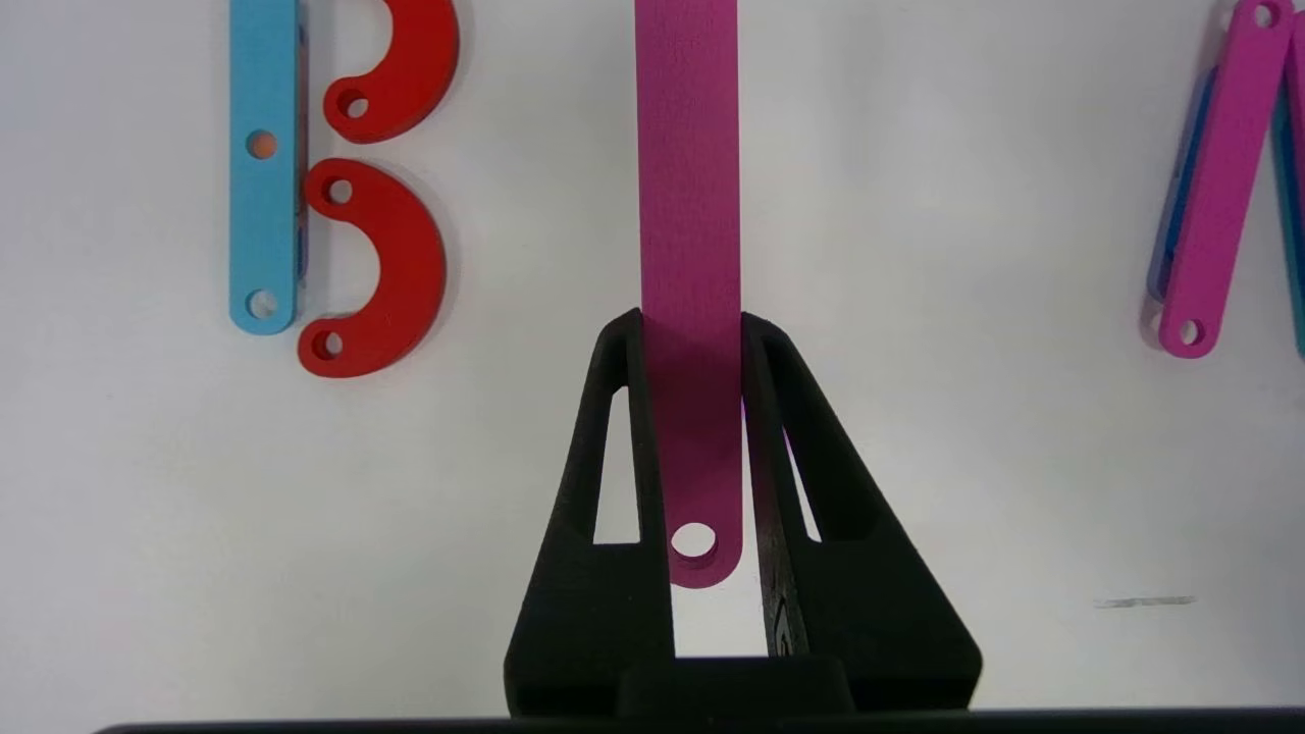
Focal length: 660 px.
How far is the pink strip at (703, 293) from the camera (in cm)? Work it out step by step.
Physical size: about 1.7 cm
Edge pixels: (643, 294), (740, 293)
Apparent size = sqrt((740 - 643)^2 + (294 - 293)^2) = 97 px
Distance from the camera = focal length * physical size / apparent size = 660 * 1.7 / 97 = 11.6 cm
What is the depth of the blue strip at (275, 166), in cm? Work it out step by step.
Physical size: about 2.1 cm
Edge pixels: (231, 166), (301, 167)
Apparent size = sqrt((301 - 231)^2 + (167 - 166)^2) = 70 px
Distance from the camera = focal length * physical size / apparent size = 660 * 2.1 / 70 = 19.8 cm
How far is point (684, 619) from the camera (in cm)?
22.8
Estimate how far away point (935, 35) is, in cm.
23.1
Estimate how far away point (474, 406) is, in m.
0.223
